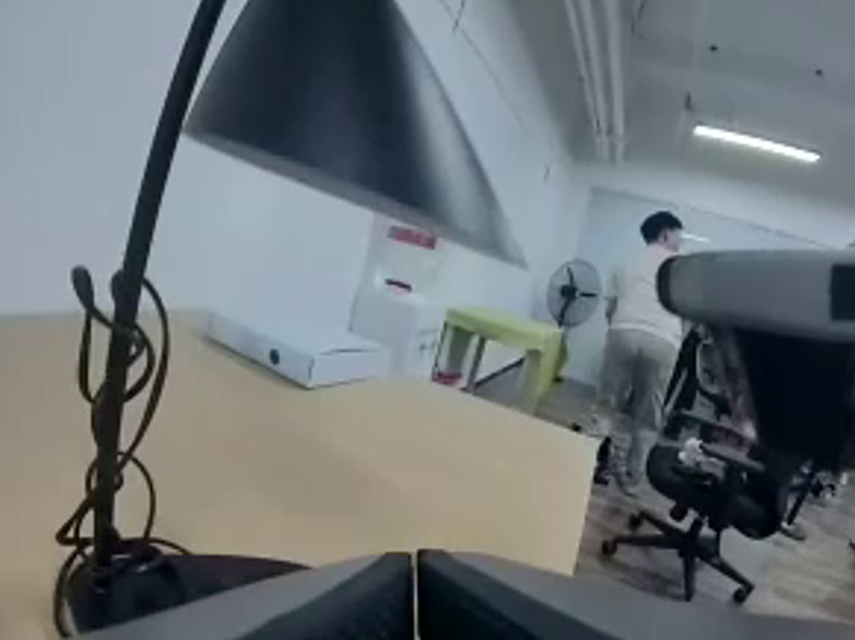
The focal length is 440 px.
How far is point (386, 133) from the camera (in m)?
0.137
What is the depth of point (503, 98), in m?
2.579
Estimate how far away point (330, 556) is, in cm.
35.3
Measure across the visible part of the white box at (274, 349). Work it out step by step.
Actual span ≈ 35.7 cm
Edges: (211, 338), (385, 370)
Span in pixels = √((385 - 211)² + (370 - 338)²) = 177 px
